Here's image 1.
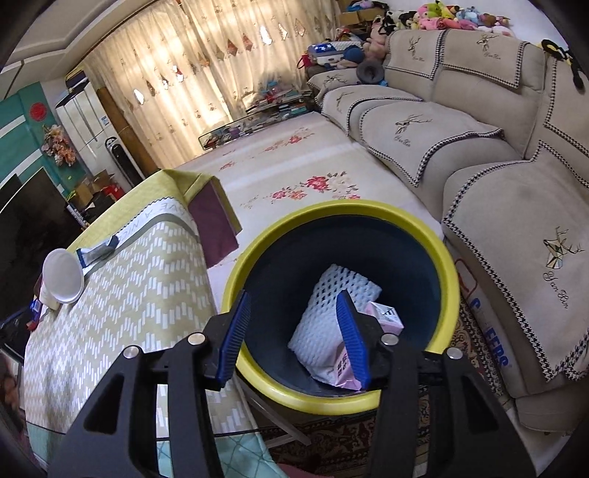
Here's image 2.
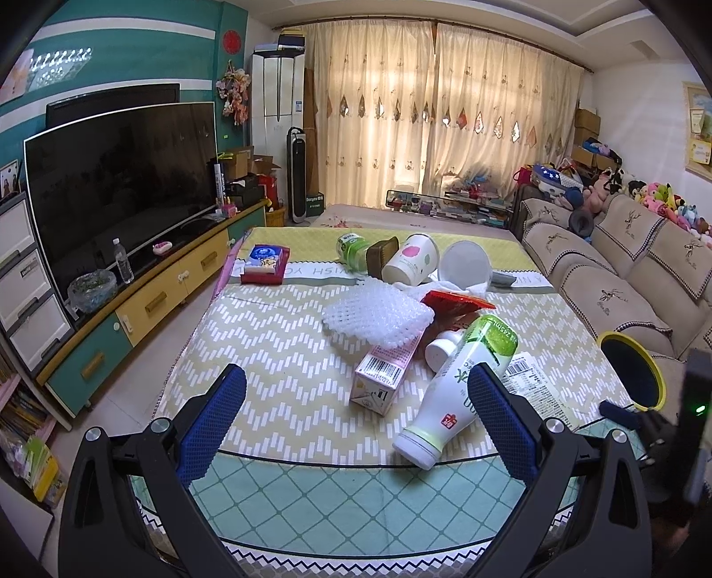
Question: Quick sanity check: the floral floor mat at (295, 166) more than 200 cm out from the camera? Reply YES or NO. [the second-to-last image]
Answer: NO

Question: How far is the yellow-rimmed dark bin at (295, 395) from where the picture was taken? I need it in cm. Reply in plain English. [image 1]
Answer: The z-distance from the camera to the yellow-rimmed dark bin at (295, 395) is 14.2 cm.

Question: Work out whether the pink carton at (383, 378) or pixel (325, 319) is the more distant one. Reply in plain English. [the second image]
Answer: Of the pink carton at (383, 378) and pixel (325, 319), the one with the larger depth is pixel (325, 319).

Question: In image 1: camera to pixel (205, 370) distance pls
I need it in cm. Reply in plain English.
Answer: Looking through the camera, pixel (205, 370) is about 6.5 cm away.

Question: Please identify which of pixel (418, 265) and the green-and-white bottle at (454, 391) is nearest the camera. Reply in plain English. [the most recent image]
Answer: For pixel (418, 265) versus the green-and-white bottle at (454, 391), closer to the camera is the green-and-white bottle at (454, 391).

